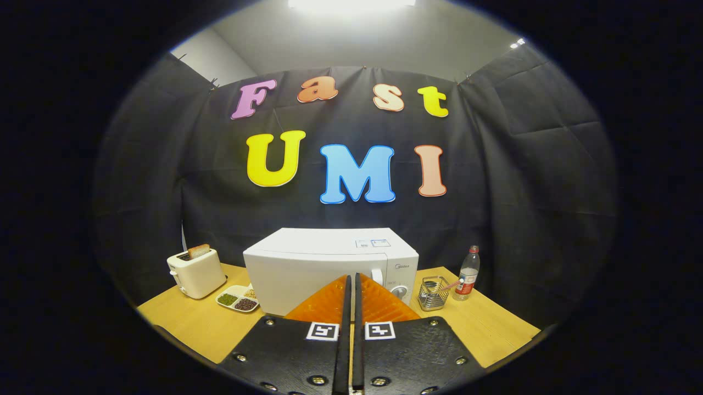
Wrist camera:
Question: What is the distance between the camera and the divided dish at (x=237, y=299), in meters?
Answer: roughly 0.408 m

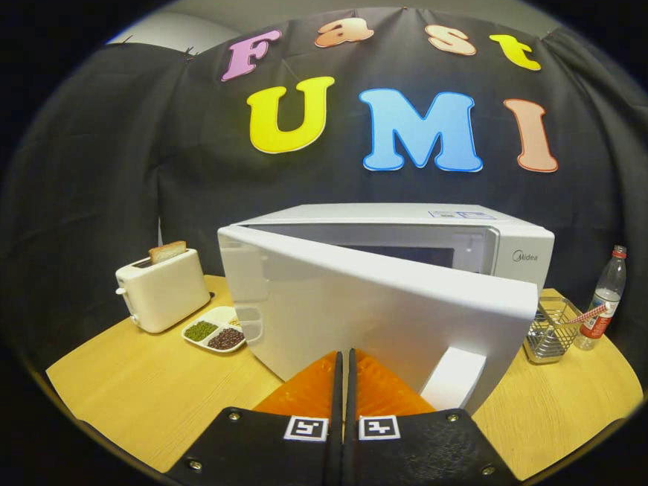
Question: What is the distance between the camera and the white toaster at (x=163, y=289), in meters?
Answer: roughly 0.443 m

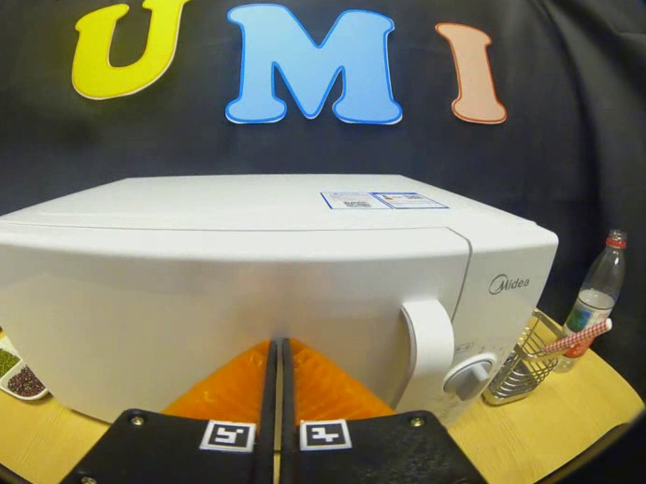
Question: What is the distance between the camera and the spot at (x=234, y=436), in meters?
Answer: roughly 0.065 m

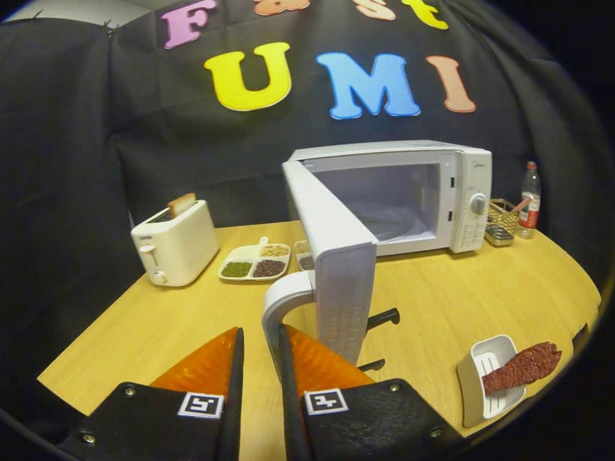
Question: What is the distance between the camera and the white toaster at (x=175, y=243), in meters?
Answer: roughly 0.450 m

